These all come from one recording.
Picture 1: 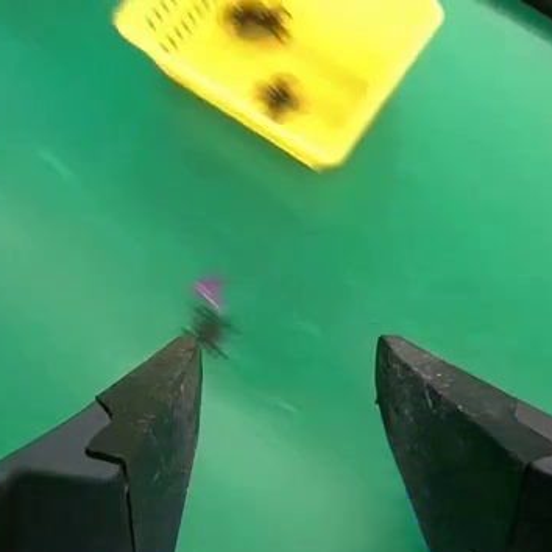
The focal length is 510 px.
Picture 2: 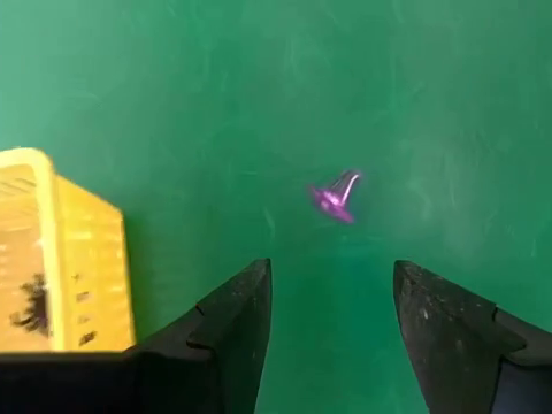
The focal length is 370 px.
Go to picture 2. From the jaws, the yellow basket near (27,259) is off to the left as seen in the photo.
